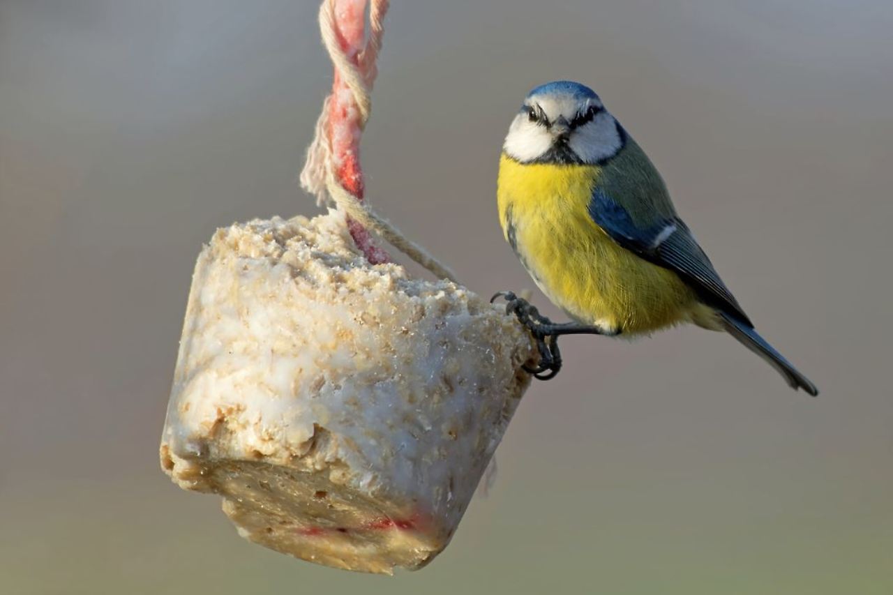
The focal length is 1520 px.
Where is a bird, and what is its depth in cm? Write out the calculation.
Location: (603, 233)
Opposite edges: (513, 121), (810, 394)
Apparent size = sqrt((810 - 513)^2 + (394 - 121)^2) = 403 px
True size ≈ 9.2 cm
Distance from the camera = focal length * true size / apparent size = 1520 * 9.2 / 403 = 34.7 cm
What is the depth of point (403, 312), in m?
0.277
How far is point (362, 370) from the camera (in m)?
0.274
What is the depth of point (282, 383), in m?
0.272
